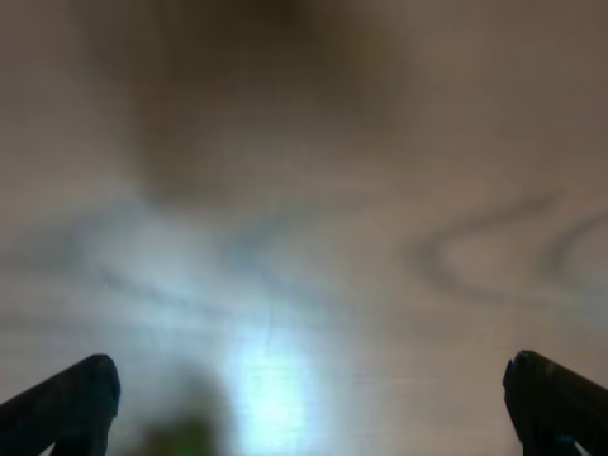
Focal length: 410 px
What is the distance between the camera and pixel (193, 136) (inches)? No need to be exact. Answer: Approximately 9 in.
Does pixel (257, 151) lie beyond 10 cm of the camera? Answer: yep
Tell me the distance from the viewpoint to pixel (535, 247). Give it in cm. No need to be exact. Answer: Its depth is about 27 cm.
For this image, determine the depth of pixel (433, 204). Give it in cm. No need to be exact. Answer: 25 cm.
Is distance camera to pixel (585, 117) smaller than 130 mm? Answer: nope
